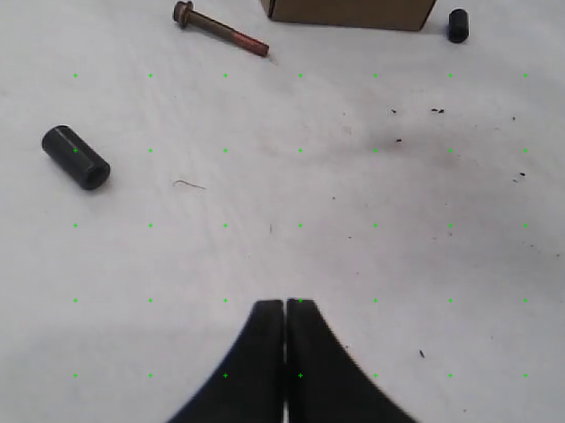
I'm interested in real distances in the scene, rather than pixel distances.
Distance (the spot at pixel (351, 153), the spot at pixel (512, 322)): 5 inches
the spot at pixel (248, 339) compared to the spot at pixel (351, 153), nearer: The spot at pixel (248, 339)
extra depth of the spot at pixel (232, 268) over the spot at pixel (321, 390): 7 inches
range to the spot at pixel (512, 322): 11 inches
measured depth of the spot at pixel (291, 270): 10 inches
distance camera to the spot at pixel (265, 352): 4 inches
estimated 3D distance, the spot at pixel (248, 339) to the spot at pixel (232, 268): 6 inches
